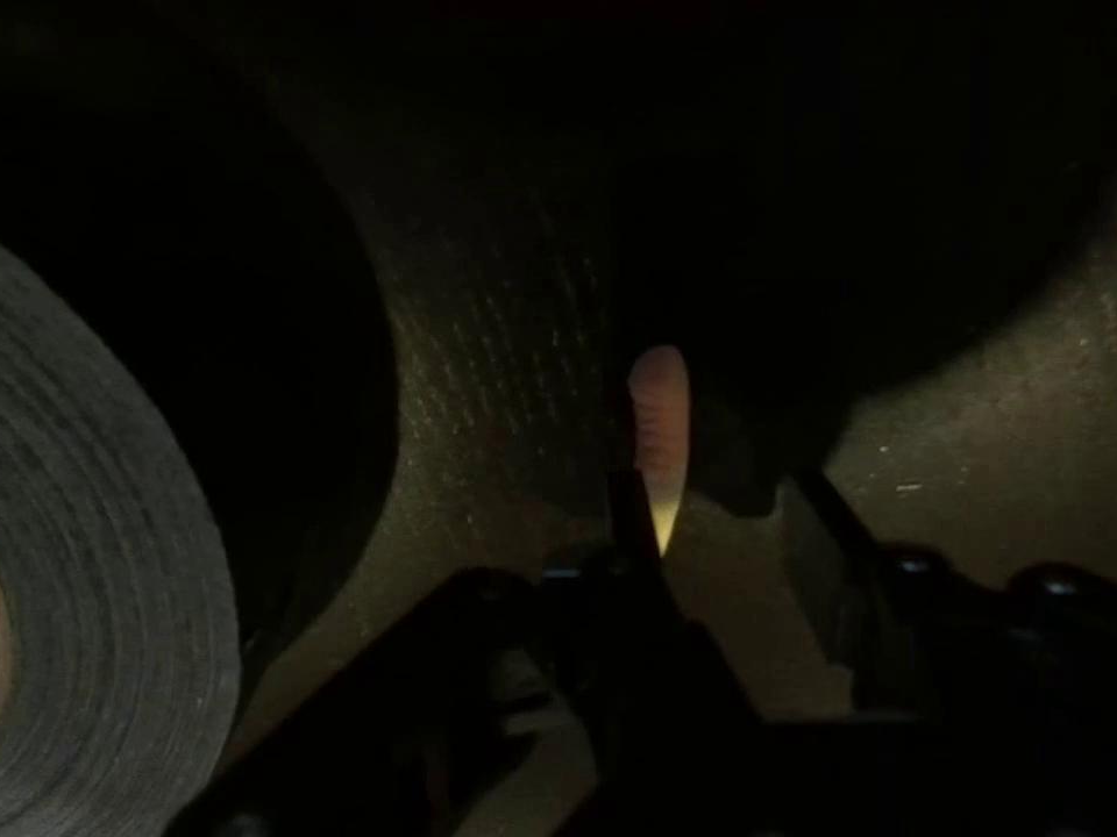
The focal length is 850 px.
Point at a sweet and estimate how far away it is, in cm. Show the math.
Location: (662, 437)
Edges: (656, 347), (671, 539)
Size in pixels = √((671 − 656)² + (539 − 347)²) = 193 px
True size ≈ 4.2 cm
Depth = focal length × true size / size in pixels = 850 × 4.2 / 193 = 18.5 cm
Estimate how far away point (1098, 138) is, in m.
0.160
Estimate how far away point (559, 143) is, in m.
0.160
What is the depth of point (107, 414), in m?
0.127
